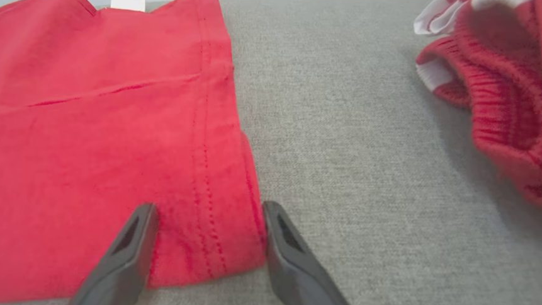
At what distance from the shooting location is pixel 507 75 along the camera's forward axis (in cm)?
13.4

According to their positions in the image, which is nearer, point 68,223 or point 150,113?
point 68,223

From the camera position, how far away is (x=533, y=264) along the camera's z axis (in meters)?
0.11

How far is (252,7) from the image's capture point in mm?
274

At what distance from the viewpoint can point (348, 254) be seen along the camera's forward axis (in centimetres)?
10.7

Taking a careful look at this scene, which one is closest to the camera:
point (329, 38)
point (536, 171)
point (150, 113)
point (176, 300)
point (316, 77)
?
point (176, 300)

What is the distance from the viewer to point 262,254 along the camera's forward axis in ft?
0.33

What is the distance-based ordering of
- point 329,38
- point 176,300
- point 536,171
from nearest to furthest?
point 176,300 → point 536,171 → point 329,38

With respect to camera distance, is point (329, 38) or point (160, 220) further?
point (329, 38)

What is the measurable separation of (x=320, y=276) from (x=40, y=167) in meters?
0.12

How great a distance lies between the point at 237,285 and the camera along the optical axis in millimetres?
96

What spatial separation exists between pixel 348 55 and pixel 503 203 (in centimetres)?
11.7

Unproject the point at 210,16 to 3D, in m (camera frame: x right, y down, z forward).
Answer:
(-0.039, -0.086, 0.208)

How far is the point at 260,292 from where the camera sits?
0.09 meters

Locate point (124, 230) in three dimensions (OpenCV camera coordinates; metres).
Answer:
(-0.044, 0.023, 0.086)

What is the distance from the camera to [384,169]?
0.14 metres

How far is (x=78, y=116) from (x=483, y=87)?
16.8cm

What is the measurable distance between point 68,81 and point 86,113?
37mm

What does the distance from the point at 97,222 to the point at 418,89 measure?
171 millimetres

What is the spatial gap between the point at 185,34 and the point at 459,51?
0.14m

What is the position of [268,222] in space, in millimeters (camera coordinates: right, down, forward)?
(-1, 23, 99)

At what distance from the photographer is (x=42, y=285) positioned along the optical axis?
86 mm
